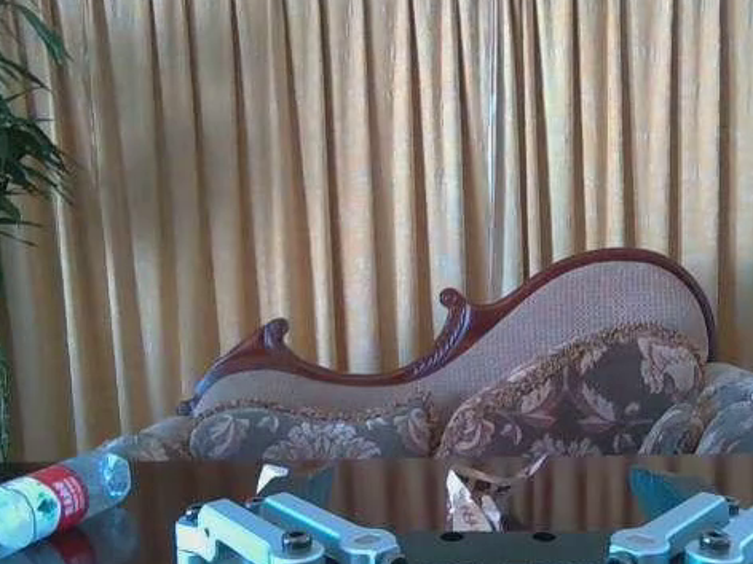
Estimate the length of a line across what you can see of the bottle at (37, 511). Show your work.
True size ≈ 5.9 cm
Opposite edges: (24, 476), (46, 536)
Apparent size = √((46 − 24)² + (536 − 476)²) = 64 px
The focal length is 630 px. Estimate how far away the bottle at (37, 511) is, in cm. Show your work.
Depth = focal length × true size ÷ apparent size = 630 × 5.9 ÷ 64 = 58.1 cm
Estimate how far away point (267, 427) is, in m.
1.739
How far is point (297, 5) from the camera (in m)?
2.394
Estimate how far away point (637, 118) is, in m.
2.411
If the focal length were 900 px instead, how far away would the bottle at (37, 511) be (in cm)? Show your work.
Depth = focal length × true size ÷ apparent size = 900 × 5.9 ÷ 64 = 83.0 cm
